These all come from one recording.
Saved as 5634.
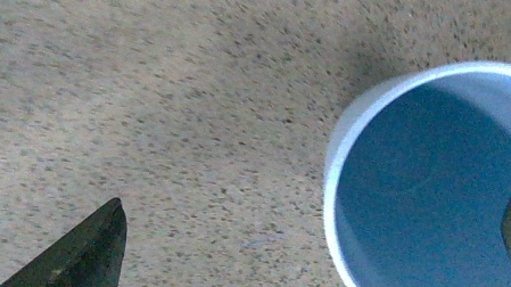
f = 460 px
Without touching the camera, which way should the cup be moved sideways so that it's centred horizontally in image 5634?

left

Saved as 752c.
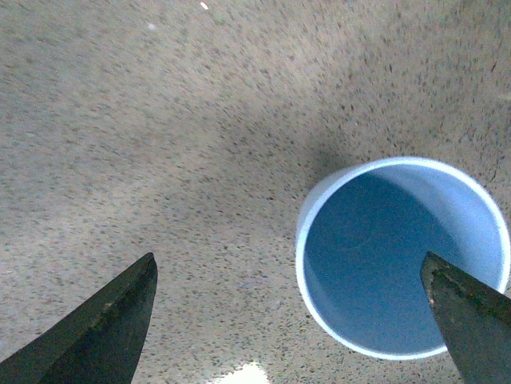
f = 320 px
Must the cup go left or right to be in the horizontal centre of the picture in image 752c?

left

